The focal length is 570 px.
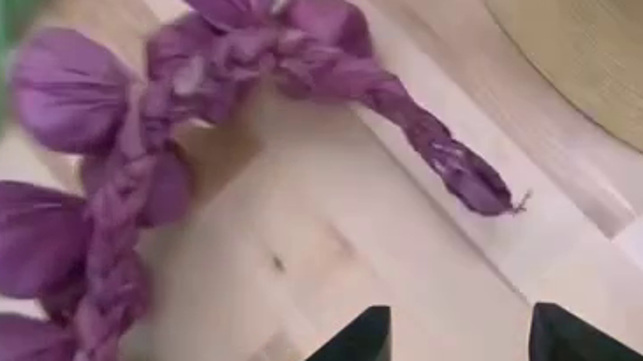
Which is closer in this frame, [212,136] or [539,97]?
[539,97]

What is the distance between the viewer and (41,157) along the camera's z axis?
349 mm

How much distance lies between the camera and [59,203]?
0.832ft

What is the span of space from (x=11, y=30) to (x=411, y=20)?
238 millimetres

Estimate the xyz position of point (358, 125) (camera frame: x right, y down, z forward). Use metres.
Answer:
(0.019, -0.026, 0.283)

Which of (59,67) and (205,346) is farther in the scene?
(205,346)

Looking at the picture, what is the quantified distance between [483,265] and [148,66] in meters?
0.173

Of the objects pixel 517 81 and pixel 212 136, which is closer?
pixel 517 81

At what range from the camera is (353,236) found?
0.894ft

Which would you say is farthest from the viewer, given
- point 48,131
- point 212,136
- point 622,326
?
point 212,136

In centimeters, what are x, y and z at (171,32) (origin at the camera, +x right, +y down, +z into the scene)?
(-6.5, -6.5, 27.1)

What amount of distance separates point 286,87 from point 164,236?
10.7 centimetres

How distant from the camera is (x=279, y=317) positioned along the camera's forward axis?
0.278 meters

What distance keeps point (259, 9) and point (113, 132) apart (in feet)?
0.266

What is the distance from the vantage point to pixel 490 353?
0.783ft

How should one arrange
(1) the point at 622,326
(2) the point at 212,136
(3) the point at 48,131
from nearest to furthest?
(1) the point at 622,326
(3) the point at 48,131
(2) the point at 212,136

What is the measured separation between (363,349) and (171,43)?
214mm

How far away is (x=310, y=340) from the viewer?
0.885 ft

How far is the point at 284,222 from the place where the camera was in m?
0.287

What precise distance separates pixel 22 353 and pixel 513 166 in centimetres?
22.0

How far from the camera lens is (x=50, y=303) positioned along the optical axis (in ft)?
0.843

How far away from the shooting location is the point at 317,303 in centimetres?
27.2

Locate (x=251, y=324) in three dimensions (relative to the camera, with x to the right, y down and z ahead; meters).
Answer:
(-0.034, 0.071, 0.282)
